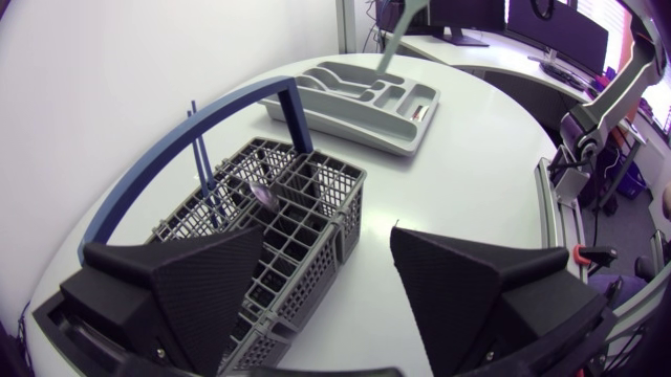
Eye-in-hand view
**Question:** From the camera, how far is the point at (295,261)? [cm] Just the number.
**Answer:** 16

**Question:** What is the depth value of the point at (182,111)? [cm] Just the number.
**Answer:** 61

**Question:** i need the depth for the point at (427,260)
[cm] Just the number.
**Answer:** 7

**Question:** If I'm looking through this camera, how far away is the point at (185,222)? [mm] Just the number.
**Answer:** 199

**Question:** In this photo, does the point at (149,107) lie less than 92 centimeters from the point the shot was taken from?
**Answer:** Yes

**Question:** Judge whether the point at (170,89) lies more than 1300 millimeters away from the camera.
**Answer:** No

